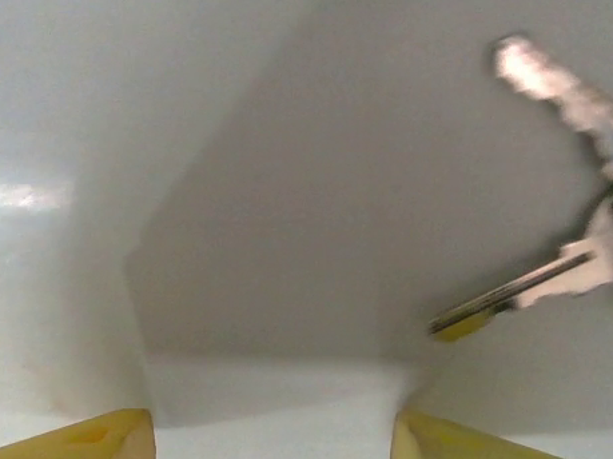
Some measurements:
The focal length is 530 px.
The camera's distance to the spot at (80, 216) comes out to 2.8 in.
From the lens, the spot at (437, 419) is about 3.4 in away.
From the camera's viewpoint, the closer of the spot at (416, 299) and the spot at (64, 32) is the spot at (64, 32).
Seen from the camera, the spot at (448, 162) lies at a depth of 2.7 in.
